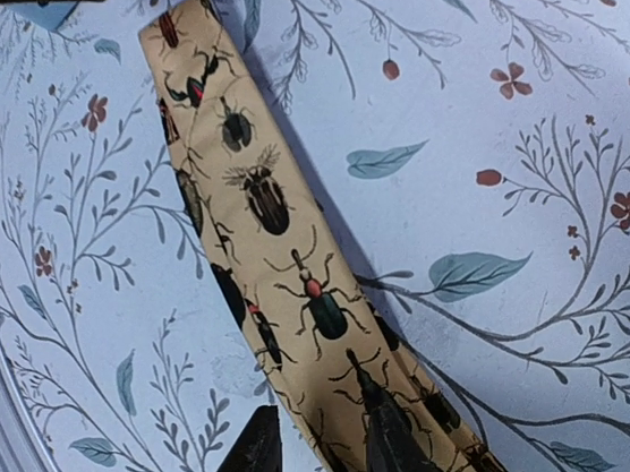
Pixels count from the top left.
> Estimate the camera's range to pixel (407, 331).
113 millimetres
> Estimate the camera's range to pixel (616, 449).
88 millimetres
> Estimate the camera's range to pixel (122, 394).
138 millimetres
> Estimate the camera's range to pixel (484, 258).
109 millimetres
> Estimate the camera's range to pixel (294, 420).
113 millimetres
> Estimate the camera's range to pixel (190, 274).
135 millimetres
